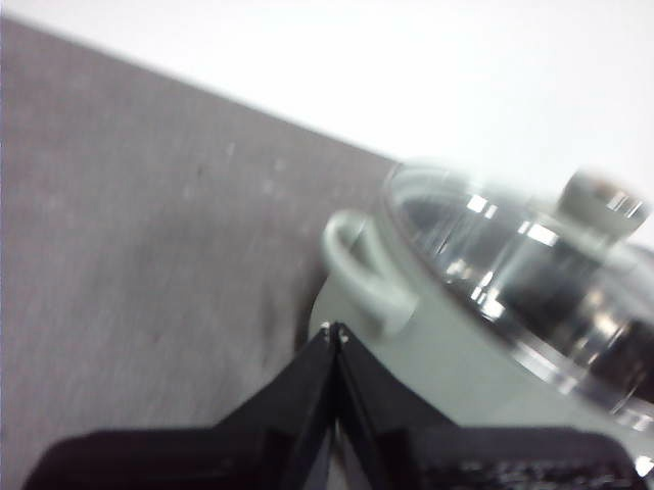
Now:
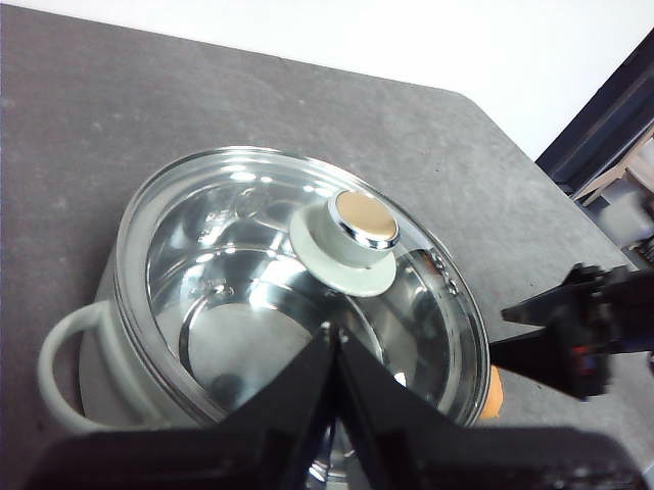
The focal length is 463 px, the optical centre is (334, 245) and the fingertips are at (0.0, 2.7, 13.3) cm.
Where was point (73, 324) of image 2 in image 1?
[344, 226]
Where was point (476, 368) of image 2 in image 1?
out of view
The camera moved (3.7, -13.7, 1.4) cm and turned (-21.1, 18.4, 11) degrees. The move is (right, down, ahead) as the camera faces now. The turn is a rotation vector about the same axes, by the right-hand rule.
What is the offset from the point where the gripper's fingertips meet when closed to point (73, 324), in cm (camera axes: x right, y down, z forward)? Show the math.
In image 1: (344, 226)
Lens distortion: small
Without the rotation = (344, 226) rotated by (21.1, -18.4, -11) degrees = (161, 52)
Shift in y = 52 - 324 = -272 px
Pixels from centre = 52 - 245 = -193 px
Depth = (focal length · move down - pixels from centre · move ahead) / shift = (463 · (-13.7) - (-193) · 1.4) / (-272) = (-6343.1 - (-270.2)) / (-272) = -6072.9 / (-272) = 22.3 cm
Right of the camera = (x - centre x) · depth / focal length = (73 - 334) · 22.3 / 463 = -12.6 cm
Down from the camera = (y - centre y) · depth / focal length = (324 - 245) · 22.3 / 463 = 3.8 cm
Offset = (right, down, depth) - fingertips = (-12.6, 3.8, 22.3) - (0.0, 2.7, 13.3) = (-12.6, 1.1, 9.0) cm
If I closed now, would that point be between the fingertips? no
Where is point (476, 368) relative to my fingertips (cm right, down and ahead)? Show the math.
In image 1: out of view, so can't triangulate
Estimated depth ≈ 30.0 cm
Right of the camera = (x - centre x) · depth / focal length = (476 - 334) · 30.0 / 463 = 9.2 cm
Down from the camera = (y - centre y) · depth / focal length = (368 - 245) · 30.0 / 463 = 8.0 cm
Offset = (right, down, depth) - fingertips = (9.2, 8.0, 30.0) - (0.0, 2.7, 13.3) = (9.2, 5.3, 16.7) cm
If I closed now, would that point be between the fingertips? no
